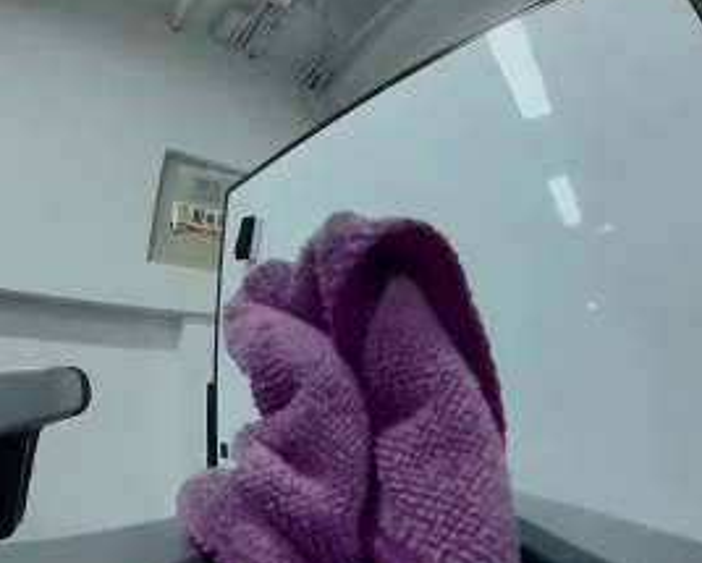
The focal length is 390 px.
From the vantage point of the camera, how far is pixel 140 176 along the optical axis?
1.725 m

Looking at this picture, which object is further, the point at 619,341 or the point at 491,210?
the point at 491,210

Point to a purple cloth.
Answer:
(360, 435)

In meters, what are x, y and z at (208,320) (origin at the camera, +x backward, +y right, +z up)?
(-1.827, -0.669, -0.180)

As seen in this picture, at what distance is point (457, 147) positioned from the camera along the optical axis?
24.33 inches

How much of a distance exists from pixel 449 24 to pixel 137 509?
2.614 m

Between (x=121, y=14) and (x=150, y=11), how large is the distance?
17.3 cm

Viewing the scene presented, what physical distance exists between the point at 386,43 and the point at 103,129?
1525mm

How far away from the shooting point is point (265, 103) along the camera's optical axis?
2.244 meters

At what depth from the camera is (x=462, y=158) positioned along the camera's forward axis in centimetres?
60.7

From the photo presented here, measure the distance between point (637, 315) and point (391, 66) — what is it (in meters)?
2.022

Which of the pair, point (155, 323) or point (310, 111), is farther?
point (310, 111)

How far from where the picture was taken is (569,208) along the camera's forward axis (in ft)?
1.532

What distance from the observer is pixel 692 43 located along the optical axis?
36.6 centimetres

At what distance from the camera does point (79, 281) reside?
4.857ft

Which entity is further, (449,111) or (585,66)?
(449,111)

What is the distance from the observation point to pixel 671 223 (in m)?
0.371

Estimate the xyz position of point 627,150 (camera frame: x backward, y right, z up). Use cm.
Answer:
(-42.1, 34.9, 17.3)
